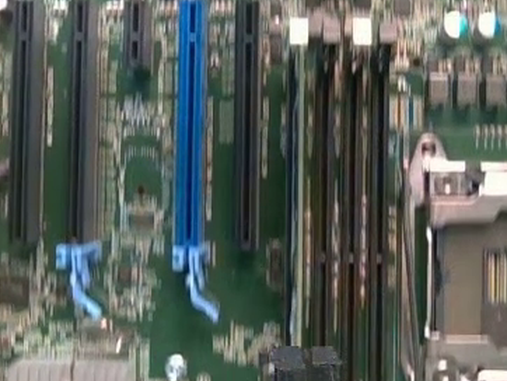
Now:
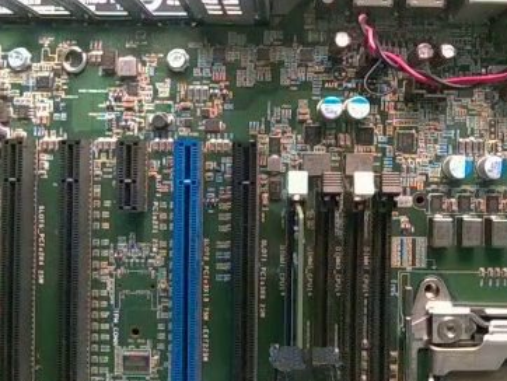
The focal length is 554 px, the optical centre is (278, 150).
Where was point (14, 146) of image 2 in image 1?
[25, 6]
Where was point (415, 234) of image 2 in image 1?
[412, 96]
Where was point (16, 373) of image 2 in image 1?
[24, 223]
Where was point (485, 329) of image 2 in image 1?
[480, 183]
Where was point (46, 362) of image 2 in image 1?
[54, 218]
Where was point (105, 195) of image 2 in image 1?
[112, 59]
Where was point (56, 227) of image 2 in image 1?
[65, 87]
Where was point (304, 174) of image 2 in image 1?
[305, 24]
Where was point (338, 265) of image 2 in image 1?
[337, 125]
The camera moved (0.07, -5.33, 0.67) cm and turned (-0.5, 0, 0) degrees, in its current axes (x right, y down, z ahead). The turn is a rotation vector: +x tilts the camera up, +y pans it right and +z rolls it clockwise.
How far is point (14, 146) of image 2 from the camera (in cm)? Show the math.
Match in image 1: (25, 6)
Lens distortion: small
With the camera's turn undone = (25, 6) rotated by (0.5, 0, 0) degrees = (24, 1)
Parallax in y = 1 − 146 = -145 px
Pixels from centre = 1 − 150 = -149 px
Depth = (focal length × move down − pixels from centre × move ahead) ÷ parallax = (554 × (-5.33) − (-149) × 0.67) ÷ (-145) = (-2952.82 − (-99.83)) ÷ (-145) = -2852.99 ÷ (-145) = 19.7 cm
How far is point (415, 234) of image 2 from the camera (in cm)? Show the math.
Match in image 1: (412, 96)
Lens distortion: small
With the camera's turn undone = (412, 96) rotated by (0.5, 0, 0) degrees = (412, 91)
Parallax in y = 91 − 234 = -143 px
Pixels from centre = 91 − 150 = -59 px
Depth = (focal length × move down − pixels from centre × move ahead) ÷ parallax = (554 × (-5.33) − (-59) × 0.67) ÷ (-143) = (-2952.82 − (-39.53)) ÷ (-143) = -2913.29 ÷ (-143) = 20.4 cm
